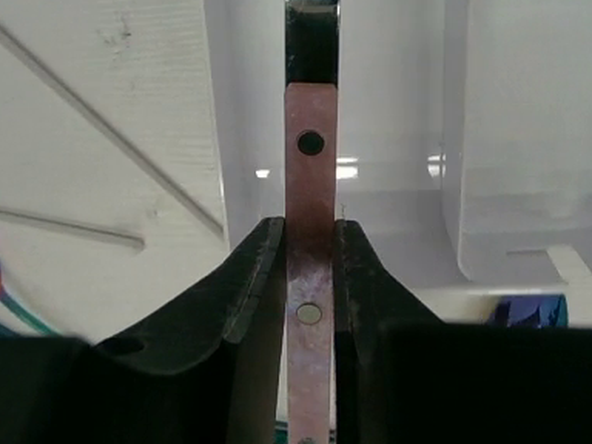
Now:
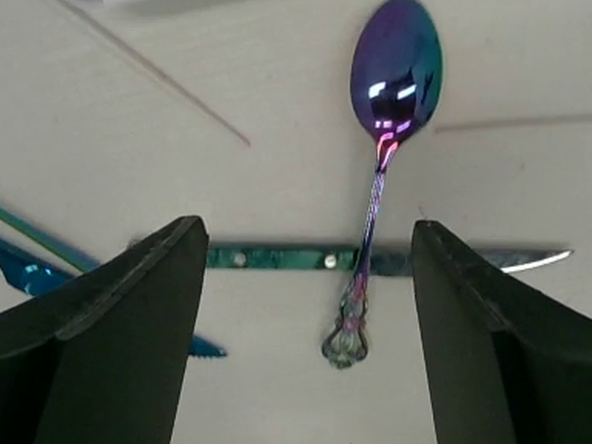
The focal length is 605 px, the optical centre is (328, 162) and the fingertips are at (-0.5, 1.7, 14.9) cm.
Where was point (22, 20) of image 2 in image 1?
[180, 238]
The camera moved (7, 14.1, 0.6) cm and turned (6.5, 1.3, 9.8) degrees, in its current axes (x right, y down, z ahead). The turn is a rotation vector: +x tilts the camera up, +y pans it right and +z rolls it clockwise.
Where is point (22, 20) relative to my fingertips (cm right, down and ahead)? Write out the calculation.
In image 1: (180, 238)
Lens distortion: small
Without the rotation = (180, 238) rotated by (-6.5, -1.3, -9.8) degrees = (183, 336)
Shift in y = 336 - 20 = 316 px
Pixels from centre = 336 - 162 = 174 px
Depth = (focal length * move down - pixels from centre * move ahead) / shift = (605 * 14.1 - 174 * 0.6) / 316 = (8530.5 - 104.4) / 316 = 8426.1 / 316 = 26.7 cm
Right of the camera ~ -13.7 cm
Down from the camera ~ -6.3 cm
Offset = (right, down, depth) - fingertips = (-13.7, -6.3, 26.7) - (-0.5, 1.7, 14.9) = (-13.2, -8.0, 11.8) cm
Between the fingers? no
